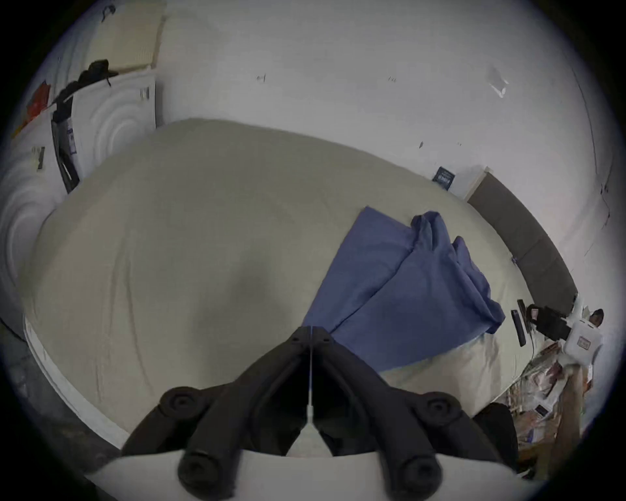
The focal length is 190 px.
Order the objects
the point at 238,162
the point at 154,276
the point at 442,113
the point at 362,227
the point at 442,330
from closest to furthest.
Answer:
the point at 154,276
the point at 442,330
the point at 362,227
the point at 238,162
the point at 442,113

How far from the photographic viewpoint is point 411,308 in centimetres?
28.3

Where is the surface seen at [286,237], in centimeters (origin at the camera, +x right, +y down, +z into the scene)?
(-4.6, -2.3, 32.0)

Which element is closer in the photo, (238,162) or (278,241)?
(278,241)

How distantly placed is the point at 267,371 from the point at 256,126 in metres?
1.045

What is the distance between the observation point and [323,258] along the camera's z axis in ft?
1.026

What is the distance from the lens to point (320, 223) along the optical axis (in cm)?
36.8

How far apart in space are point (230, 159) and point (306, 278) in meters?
0.424

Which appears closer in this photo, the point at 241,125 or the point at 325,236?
the point at 325,236

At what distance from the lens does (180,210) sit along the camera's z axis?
0.292 m

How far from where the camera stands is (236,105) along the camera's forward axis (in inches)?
28.89

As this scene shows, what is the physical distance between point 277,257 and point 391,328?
0.691 feet

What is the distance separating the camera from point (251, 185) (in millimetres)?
394

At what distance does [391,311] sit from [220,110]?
3.867 ft

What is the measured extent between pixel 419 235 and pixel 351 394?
44.4 cm

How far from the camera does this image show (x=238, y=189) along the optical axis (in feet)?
1.226

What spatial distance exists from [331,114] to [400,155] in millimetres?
490

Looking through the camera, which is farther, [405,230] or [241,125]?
[241,125]

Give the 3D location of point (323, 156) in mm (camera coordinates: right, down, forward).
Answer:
(40, -363, 651)

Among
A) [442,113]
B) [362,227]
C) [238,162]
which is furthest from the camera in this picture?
[442,113]

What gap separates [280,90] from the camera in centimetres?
69.7

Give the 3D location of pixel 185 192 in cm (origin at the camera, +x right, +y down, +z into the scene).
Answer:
(-27.5, -12.6, 32.5)

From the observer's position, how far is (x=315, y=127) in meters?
0.858
